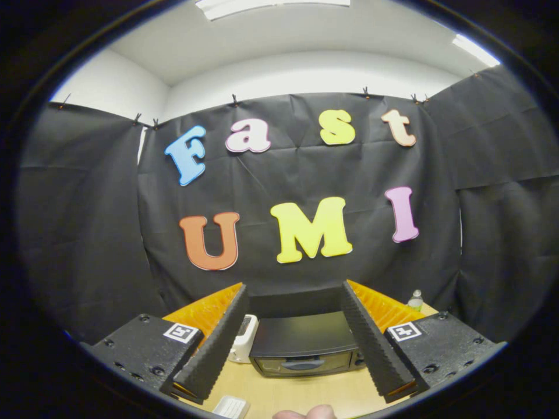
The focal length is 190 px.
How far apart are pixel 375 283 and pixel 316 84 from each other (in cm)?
152.1

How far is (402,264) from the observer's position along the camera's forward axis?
77.6 cm

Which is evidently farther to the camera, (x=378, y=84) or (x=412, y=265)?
(x=378, y=84)

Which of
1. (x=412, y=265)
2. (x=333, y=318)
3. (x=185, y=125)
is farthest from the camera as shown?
(x=185, y=125)

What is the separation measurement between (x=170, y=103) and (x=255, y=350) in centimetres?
184.8

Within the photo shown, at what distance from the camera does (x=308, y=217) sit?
85.1 centimetres

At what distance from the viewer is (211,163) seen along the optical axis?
0.919m

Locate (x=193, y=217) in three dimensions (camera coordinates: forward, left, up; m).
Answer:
(0.854, 0.427, -0.046)

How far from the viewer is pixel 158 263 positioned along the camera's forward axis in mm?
790

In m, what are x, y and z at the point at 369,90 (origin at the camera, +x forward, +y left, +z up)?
(1.021, -0.659, 1.061)

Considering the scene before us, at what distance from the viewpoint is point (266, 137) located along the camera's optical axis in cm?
94.1

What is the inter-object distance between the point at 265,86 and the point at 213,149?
2.311ft

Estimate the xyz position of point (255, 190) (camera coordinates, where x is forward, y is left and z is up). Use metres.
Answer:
(0.884, 0.113, 0.106)

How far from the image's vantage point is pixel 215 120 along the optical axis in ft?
3.209

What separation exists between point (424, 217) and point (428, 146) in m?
0.562

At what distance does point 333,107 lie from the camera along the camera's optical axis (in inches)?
38.32

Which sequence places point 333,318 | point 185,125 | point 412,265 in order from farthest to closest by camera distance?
point 185,125 > point 412,265 > point 333,318

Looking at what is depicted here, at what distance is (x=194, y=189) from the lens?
891mm

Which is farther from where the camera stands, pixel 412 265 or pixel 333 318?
pixel 412 265

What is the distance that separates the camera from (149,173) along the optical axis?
87.7 centimetres

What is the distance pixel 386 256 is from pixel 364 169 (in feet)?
1.709

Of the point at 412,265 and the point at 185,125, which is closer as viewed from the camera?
the point at 412,265

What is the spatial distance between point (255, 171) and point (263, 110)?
474mm
